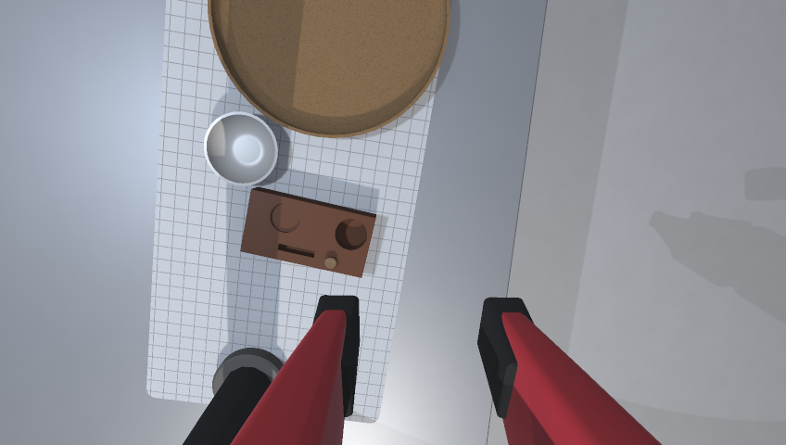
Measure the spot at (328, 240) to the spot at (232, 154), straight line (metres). 0.15 metres
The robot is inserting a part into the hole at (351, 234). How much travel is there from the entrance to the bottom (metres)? 0.02 metres
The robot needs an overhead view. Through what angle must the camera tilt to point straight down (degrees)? 11°
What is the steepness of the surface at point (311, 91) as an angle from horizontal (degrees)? 0°
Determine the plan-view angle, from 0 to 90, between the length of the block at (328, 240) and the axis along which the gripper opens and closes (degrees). 13°
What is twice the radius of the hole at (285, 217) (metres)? 0.03 metres
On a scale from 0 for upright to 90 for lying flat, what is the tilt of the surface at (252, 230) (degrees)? 90°
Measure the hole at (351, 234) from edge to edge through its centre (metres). 0.04 metres
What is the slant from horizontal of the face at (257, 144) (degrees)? 0°
